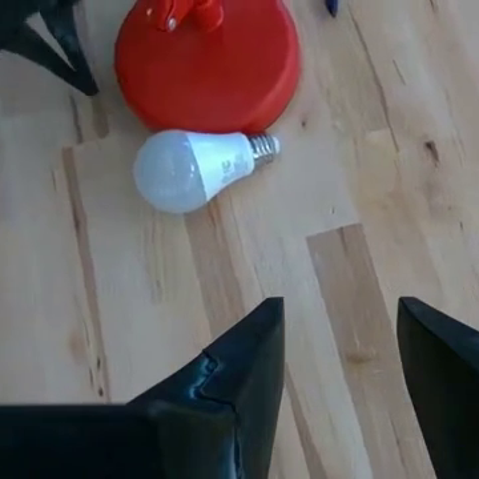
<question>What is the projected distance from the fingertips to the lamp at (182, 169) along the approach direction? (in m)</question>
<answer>~0.191 metres</answer>
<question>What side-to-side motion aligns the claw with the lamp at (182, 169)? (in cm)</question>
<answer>left by 9.2 centimetres</answer>
